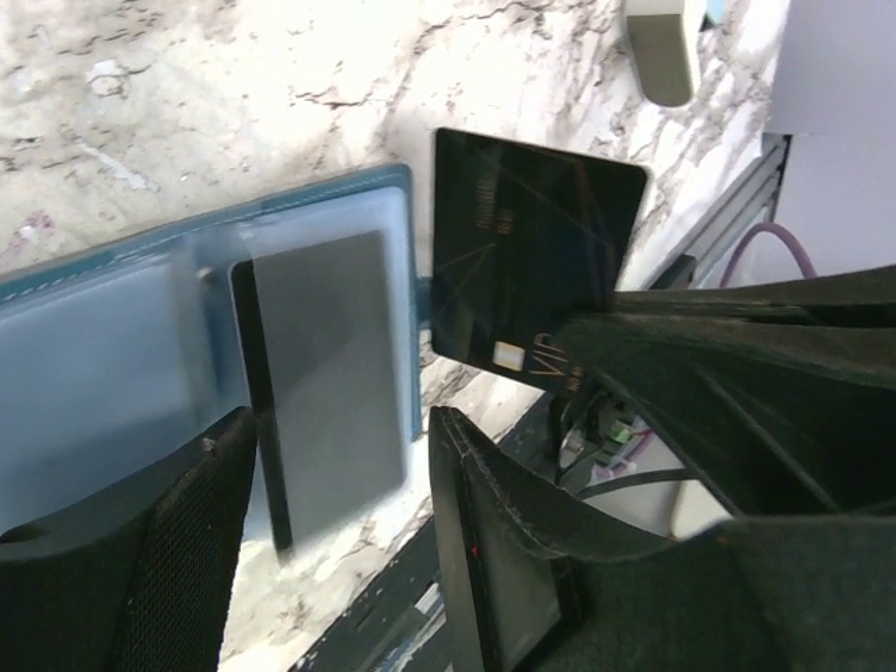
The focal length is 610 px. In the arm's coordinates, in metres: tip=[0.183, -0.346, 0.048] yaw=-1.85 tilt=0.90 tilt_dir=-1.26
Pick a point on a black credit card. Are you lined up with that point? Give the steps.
Black credit card: at (536, 206)
Going straight down, the gripper lands at: (273, 384)
Gap right in the picture ≈ 0.054 m
Gap up in the picture ≈ 0.047 m
Picture right, in the arm's axes = (cos(yaw), sin(yaw)) = (cos(-1.85), sin(-1.85)) = (-0.276, -0.961)
Picture up, in the arm's axes = (-sin(yaw), cos(yaw)) = (0.961, -0.276)
Move = gap right × picture right + gap up × picture up = 0.054 × (-0.276, -0.961) + 0.047 × (0.961, -0.276) = (0.030, -0.065) m
New position = tip + move = (0.183, -0.346) + (0.030, -0.065) = (0.213, -0.411) m
Length of the move = √(0.030² + (-0.065)²) = 0.072 m
Lined up (within 0.02 m)? 0.072 ≥ 0.02, so no
